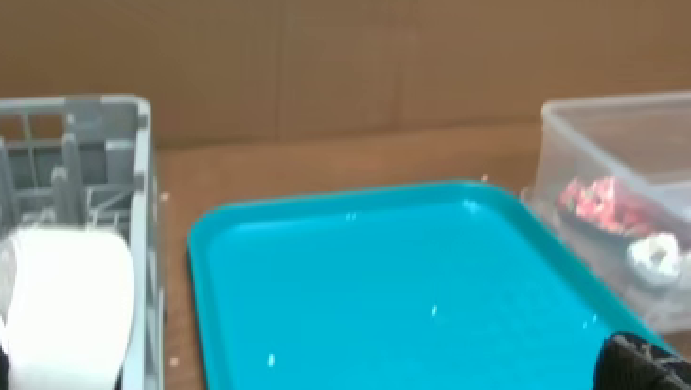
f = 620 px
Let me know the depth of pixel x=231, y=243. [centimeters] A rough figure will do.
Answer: 51 centimeters
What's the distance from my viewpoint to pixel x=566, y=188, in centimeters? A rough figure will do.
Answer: 54 centimeters
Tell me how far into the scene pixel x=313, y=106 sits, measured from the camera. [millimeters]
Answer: 681 millimeters
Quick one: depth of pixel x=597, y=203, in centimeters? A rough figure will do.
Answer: 50 centimeters
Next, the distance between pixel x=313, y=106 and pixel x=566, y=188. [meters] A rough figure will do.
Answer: 0.28 meters
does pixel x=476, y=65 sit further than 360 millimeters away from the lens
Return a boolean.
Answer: true
